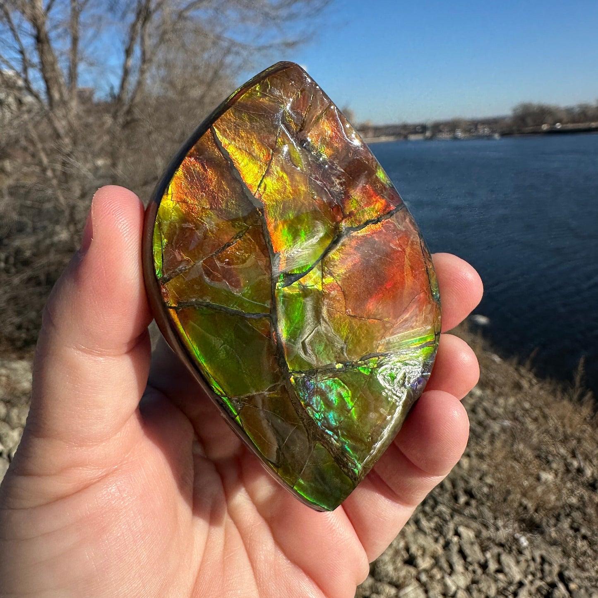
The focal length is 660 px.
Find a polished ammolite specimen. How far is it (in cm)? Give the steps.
Pixel: (295, 284)
Edges: (247, 84), (345, 496)
Apparent size = sqrt((345 - 247)^2 + (496 - 84)^2) = 423 px
Real size ≈ 10.3 cm
Depth = focal length * real size / apparent size = 660 * 10.3 / 423 = 16.1 cm
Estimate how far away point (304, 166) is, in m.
0.17
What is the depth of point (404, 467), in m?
0.19
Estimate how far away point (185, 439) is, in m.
0.19
